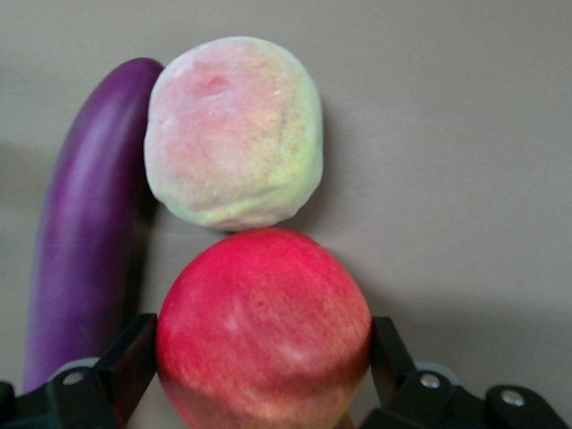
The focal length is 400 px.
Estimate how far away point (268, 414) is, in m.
0.12
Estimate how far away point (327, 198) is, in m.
0.20
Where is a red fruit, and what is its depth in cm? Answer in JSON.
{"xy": [263, 330], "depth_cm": 12.3}
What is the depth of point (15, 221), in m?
0.22
